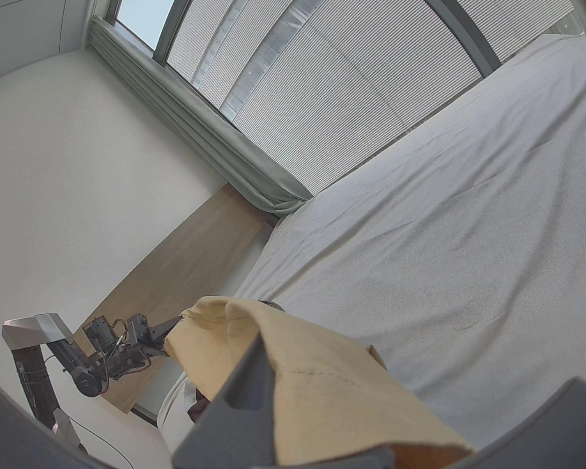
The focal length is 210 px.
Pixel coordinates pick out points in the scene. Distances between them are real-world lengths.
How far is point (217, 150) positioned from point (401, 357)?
1429 mm

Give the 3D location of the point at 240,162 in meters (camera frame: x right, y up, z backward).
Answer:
(-0.344, 0.474, -1.332)

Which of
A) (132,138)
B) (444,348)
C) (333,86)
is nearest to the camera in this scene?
(444,348)

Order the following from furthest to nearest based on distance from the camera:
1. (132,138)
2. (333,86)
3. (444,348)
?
(132,138), (333,86), (444,348)

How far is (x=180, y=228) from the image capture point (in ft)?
3.688

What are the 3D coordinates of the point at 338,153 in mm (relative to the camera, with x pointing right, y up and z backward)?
(283, 493, -1246)

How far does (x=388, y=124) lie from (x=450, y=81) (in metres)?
0.417

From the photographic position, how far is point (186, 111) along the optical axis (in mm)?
1191

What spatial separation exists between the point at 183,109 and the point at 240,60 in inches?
20.00

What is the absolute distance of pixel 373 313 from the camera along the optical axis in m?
0.401

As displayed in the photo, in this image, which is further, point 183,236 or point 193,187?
point 193,187

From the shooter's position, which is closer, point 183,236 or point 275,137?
point 183,236

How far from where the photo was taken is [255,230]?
143.1 centimetres

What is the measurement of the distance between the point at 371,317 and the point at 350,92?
1120mm

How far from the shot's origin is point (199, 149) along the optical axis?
4.354 feet

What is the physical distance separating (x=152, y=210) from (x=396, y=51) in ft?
5.208

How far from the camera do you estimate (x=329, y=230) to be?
832mm

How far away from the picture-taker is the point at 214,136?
1262 mm

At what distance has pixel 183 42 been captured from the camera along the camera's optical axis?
1.009 meters

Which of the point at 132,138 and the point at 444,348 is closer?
the point at 444,348

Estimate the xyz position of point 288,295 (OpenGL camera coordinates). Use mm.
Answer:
(-14, -203, -703)

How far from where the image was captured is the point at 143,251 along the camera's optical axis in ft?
3.193

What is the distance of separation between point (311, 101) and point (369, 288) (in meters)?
1.092
